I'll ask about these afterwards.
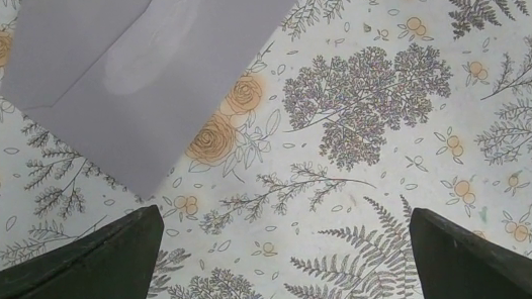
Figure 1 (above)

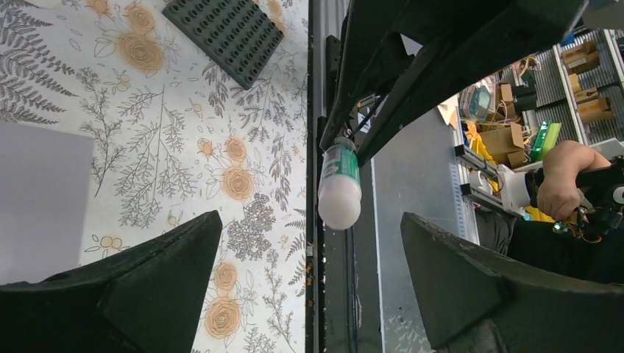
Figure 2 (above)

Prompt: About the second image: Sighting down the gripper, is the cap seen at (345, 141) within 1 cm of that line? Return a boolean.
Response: false

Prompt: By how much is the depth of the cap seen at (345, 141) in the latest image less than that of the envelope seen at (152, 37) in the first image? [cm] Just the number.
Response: 13

